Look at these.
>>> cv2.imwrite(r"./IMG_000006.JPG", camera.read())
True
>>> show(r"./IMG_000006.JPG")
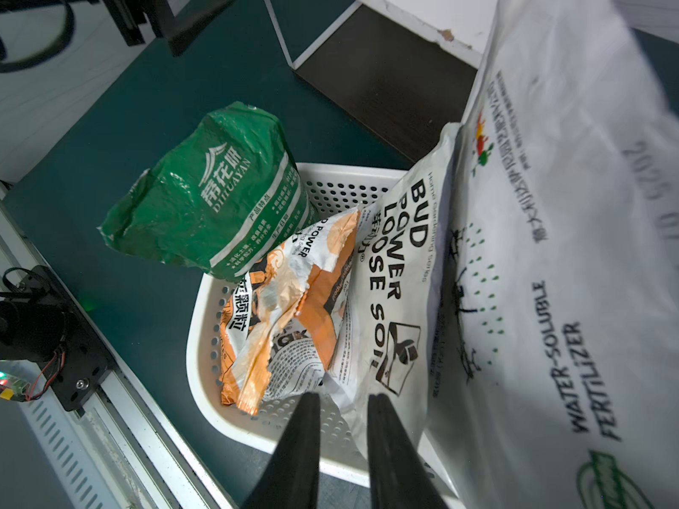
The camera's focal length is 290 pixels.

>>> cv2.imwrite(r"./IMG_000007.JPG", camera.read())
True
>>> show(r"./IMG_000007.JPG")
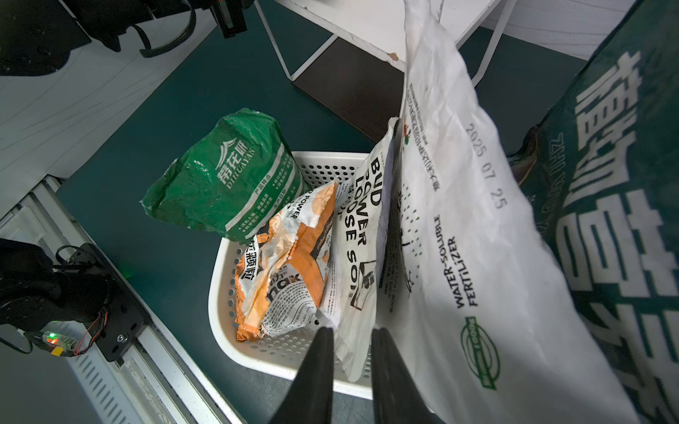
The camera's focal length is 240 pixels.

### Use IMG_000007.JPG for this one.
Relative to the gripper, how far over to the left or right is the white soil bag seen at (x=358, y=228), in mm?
About 9 mm to the right.

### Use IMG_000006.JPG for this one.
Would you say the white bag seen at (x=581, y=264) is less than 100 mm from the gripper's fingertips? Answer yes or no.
Yes.

